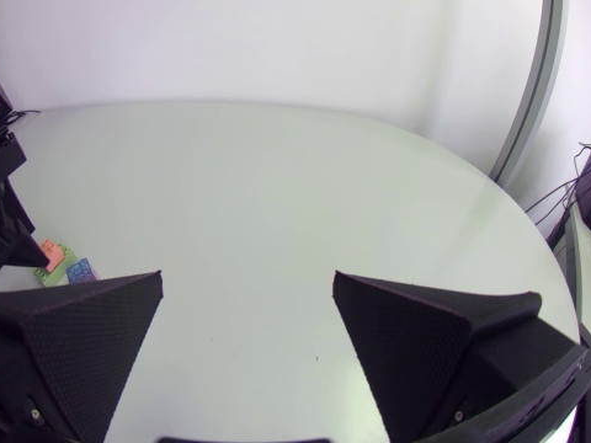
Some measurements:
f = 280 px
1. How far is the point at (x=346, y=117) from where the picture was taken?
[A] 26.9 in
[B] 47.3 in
A
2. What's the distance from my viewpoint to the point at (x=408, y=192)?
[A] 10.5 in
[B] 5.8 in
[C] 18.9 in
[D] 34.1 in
C
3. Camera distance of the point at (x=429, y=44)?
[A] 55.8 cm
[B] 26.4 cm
A
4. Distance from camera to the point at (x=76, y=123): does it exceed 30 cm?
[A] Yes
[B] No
A
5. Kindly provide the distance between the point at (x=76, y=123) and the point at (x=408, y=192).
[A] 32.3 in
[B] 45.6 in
A
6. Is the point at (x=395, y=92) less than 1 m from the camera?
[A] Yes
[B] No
A
